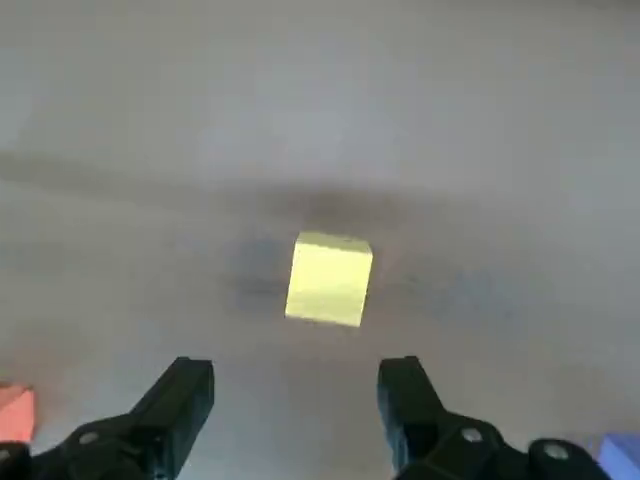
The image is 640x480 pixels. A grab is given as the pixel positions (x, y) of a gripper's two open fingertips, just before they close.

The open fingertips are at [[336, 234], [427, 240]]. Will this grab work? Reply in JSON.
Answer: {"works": false, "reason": "finger_hits_object"}

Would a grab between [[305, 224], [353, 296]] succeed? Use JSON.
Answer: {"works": false, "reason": "finger_hits_object"}

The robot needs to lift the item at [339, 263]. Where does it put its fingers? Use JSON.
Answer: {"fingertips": [[280, 268], [375, 282]]}

